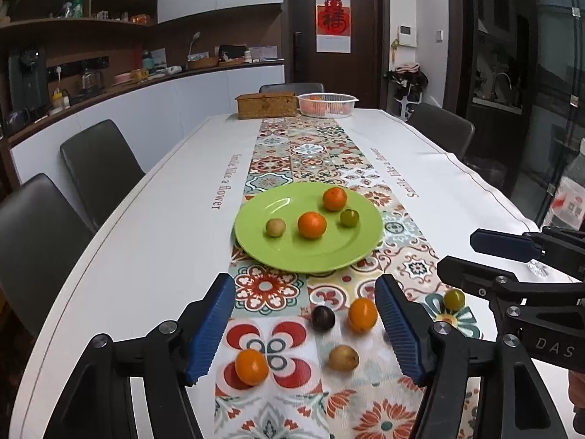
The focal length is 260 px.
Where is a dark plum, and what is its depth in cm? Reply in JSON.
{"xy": [322, 317], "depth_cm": 23.7}
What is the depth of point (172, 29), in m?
1.60
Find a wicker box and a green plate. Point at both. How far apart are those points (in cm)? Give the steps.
Wicker box: at (267, 105), depth: about 100.1 cm
Green plate: at (262, 258), depth: about 31.1 cm
Offset in the image plane: about 51.9 cm
Depth offset = 100.1 - 31.1 = 69.0 cm
Straight-line distance = sqrt(offset in the image plane^2 + depth offset^2) = sqrt(51.9^2 + 69.0^2) = 86.3 cm
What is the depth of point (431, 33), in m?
1.59
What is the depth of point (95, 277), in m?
0.29
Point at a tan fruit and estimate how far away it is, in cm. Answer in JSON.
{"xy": [275, 228], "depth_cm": 35.3}
